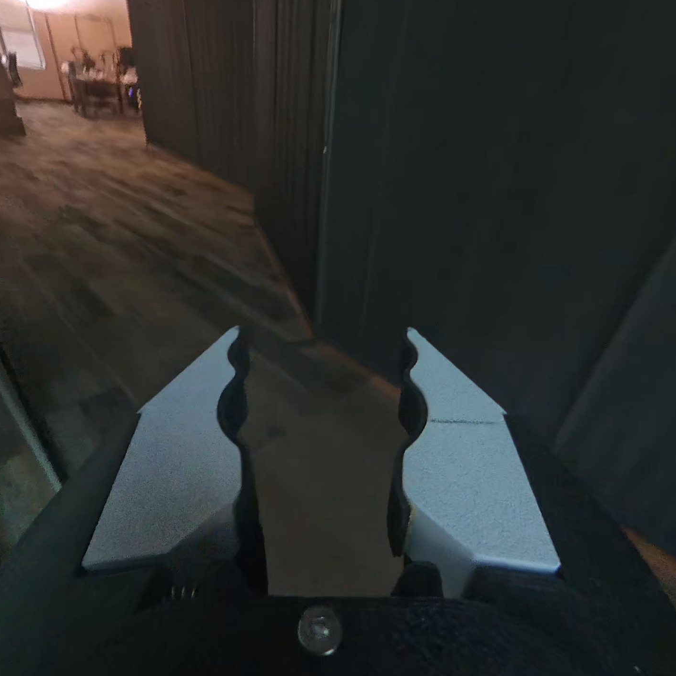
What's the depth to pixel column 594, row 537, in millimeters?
Approximately 65 millimeters.
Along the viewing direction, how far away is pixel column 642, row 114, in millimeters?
Approximately 856 millimeters.
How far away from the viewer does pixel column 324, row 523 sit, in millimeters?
Approximately 1042 millimeters.
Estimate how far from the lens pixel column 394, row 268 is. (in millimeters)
Approximately 1388 millimeters.
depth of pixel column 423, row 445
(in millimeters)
Approximately 82 millimeters.
